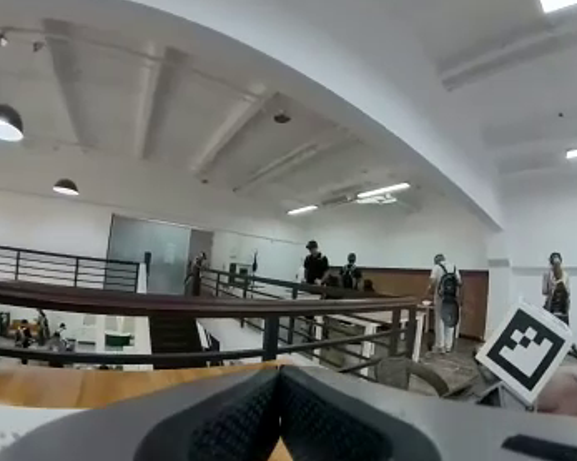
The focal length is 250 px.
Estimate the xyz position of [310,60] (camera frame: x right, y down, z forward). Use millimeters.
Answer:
(130, -972, 1295)

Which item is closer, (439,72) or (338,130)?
(439,72)

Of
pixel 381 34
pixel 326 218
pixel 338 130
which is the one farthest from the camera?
pixel 326 218

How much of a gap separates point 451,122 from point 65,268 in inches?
312.39

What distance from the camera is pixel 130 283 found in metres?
5.717

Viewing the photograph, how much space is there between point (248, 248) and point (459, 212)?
5.255 metres

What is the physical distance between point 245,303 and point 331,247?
19.629 feet

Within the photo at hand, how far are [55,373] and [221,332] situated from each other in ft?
14.961

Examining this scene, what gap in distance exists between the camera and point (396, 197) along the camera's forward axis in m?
5.257

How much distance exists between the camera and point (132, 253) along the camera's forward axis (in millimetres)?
5949

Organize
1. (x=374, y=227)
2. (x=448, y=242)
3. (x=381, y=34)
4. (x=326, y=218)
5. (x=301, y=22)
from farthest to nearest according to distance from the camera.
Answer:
(x=326, y=218), (x=374, y=227), (x=448, y=242), (x=381, y=34), (x=301, y=22)

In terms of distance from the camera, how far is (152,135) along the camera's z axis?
474.0 centimetres

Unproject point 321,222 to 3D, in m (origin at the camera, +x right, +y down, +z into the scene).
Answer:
(0.969, -0.248, 7.278)

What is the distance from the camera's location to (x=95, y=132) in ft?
14.562

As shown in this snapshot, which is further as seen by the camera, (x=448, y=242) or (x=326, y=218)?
(x=326, y=218)

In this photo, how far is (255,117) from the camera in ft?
13.136

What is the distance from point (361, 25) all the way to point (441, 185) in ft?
5.603

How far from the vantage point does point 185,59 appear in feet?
9.313

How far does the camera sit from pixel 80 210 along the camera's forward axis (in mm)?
5093

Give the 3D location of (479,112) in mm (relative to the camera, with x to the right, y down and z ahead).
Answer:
(2605, -1635, 2823)

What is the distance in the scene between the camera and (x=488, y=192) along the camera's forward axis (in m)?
3.237

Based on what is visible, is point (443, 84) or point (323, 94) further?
point (443, 84)

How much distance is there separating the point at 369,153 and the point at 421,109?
2539 millimetres
